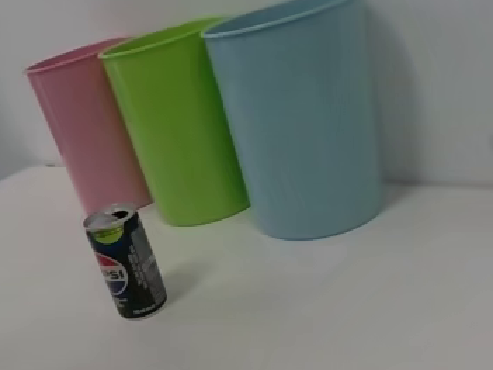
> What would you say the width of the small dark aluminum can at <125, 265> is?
5.2 cm
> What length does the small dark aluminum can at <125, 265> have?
11.0 cm
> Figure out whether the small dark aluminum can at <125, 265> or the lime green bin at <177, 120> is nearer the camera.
The small dark aluminum can
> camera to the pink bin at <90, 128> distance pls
74.4 cm
